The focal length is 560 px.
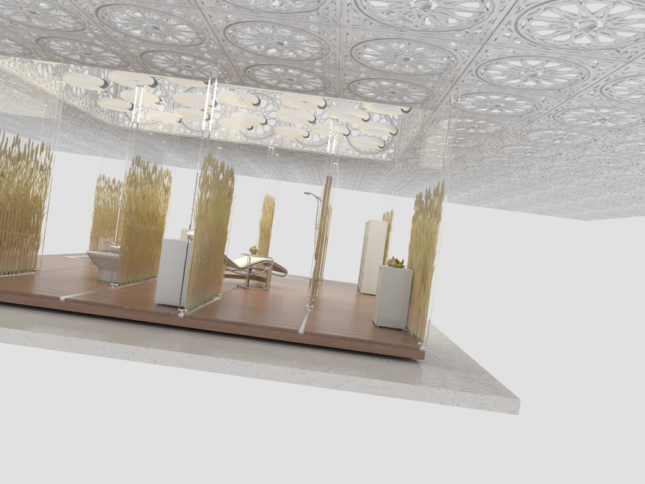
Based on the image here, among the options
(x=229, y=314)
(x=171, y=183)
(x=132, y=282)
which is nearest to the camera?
(x=229, y=314)

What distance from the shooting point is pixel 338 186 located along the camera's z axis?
734 inches

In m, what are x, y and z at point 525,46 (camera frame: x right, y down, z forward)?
(1.71, -1.65, 4.71)

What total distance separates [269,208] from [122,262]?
4.56 metres

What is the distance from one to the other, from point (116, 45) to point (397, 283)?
421cm

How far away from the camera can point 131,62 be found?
6.85 m

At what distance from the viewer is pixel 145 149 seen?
746 centimetres

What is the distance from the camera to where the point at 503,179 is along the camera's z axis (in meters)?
12.3

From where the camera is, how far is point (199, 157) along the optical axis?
5788 mm

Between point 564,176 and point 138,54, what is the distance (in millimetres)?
8207

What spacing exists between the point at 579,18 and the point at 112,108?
31.2ft

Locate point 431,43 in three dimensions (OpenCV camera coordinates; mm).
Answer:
(959, -1749, 4932)

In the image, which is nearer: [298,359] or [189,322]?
[298,359]

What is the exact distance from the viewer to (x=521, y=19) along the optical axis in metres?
4.20

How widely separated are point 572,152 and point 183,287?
248 inches

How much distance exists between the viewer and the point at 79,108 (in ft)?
34.6

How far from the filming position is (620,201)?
1352cm

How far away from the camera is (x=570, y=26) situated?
4.22 meters

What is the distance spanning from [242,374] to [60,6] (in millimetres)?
3808

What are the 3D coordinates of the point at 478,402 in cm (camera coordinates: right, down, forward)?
(132, 136, 472)

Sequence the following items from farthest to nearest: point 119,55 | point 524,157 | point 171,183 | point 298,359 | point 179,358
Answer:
point 524,157
point 171,183
point 119,55
point 298,359
point 179,358

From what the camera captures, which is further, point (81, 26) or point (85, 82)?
point (85, 82)

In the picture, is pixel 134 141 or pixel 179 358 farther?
pixel 134 141
